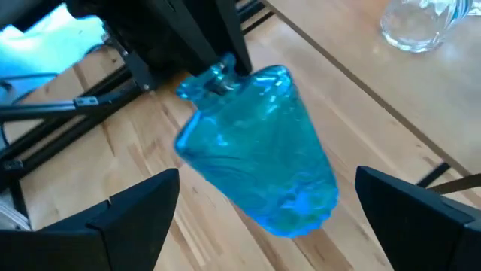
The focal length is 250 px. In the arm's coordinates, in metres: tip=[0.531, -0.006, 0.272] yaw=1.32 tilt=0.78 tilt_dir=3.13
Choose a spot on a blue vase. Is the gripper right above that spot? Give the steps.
Blue vase: at (258, 150)
Where the gripper would land: (268, 177)
Gap right in the picture ≈ -0.002 m
Gap up in the picture ≈ 0.007 m
Picture right, in the arm's axes = (cos(yaw), sin(yaw)) = (cos(1.32), sin(1.32)) = (0.248, 0.969)
Picture up, in the arm's axes = (-sin(yaw), cos(yaw)) = (-0.969, 0.248)
Move = gap right × picture right + gap up × picture up = -0.002 × (0.248, 0.969) + 0.007 × (-0.969, 0.248) = (-0.007, 0.000) m
Goal = tip + move = (0.531, -0.006) + (-0.007, 0.000) = (0.524, -0.006) m
Length of the move = √((-0.007)² + 0.000²) = 0.007 m
Lined up (within 0.02 m)? 0.007 < 0.02, so yes
